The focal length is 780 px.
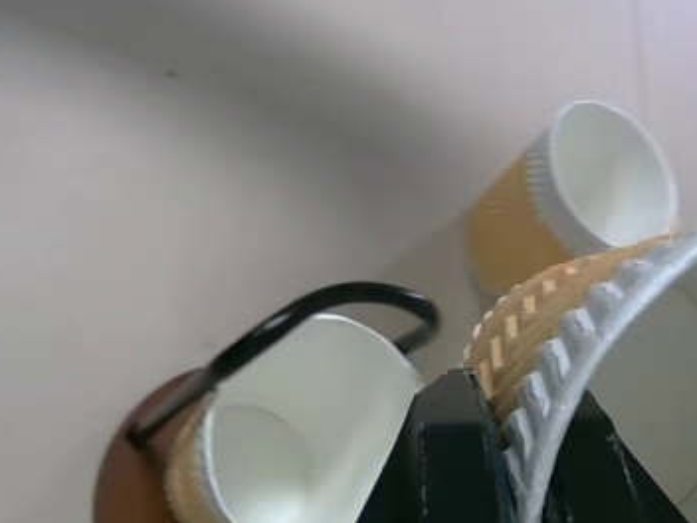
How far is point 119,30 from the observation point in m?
0.358

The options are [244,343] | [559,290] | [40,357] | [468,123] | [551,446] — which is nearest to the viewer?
[551,446]

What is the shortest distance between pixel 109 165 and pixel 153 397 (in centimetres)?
9.9

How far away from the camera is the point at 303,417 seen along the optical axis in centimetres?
31.8

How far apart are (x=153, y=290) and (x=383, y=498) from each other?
262mm

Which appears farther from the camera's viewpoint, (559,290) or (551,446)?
(559,290)

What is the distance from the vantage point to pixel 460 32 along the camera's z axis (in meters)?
0.456

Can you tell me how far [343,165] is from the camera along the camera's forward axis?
1.261ft

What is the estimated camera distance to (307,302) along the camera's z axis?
204 millimetres

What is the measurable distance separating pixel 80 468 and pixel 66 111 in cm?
14.5

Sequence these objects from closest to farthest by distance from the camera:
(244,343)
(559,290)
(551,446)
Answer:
(551,446) < (559,290) < (244,343)

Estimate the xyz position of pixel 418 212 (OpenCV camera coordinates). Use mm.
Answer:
(35, -24, 393)

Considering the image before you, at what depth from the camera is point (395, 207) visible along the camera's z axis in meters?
0.388

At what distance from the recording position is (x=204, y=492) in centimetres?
22.3

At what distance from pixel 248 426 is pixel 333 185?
0.414 ft

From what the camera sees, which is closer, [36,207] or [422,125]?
[36,207]

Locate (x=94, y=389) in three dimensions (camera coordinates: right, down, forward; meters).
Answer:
(-0.094, 0.048, 0.295)

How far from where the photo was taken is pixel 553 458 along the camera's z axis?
0.065 metres

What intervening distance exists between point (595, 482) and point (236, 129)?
0.319 m

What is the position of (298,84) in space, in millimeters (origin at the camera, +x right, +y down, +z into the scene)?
(-24, -86, 391)

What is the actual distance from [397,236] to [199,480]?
18.7 centimetres

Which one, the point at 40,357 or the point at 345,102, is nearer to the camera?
the point at 40,357

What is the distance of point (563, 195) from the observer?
1.033 ft
